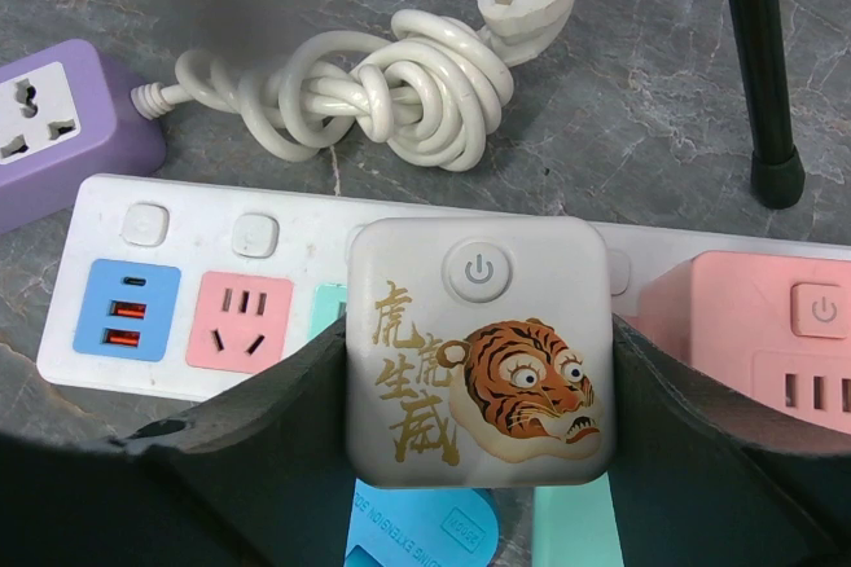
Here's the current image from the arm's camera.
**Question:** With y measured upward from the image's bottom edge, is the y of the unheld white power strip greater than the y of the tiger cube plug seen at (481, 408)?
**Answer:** Yes.

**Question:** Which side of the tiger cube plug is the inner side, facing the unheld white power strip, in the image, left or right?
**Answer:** Left.

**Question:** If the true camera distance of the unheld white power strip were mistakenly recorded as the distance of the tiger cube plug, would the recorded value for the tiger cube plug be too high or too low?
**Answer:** Too high.

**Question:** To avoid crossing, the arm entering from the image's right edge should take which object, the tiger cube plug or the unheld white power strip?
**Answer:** The tiger cube plug.

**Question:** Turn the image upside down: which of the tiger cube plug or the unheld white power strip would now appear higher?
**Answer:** The tiger cube plug.

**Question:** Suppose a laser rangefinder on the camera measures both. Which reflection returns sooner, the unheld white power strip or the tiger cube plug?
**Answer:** The tiger cube plug.

